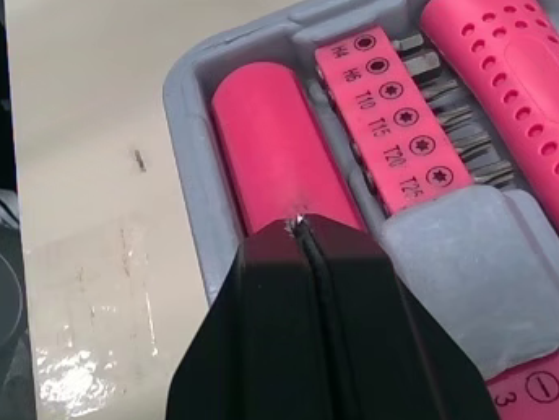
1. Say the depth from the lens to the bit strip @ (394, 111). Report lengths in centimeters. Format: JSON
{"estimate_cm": 13.0}
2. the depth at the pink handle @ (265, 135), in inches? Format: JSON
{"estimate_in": 5.0}
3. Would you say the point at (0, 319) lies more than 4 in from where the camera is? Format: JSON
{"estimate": true}
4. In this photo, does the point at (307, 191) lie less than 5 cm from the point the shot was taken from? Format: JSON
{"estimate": false}
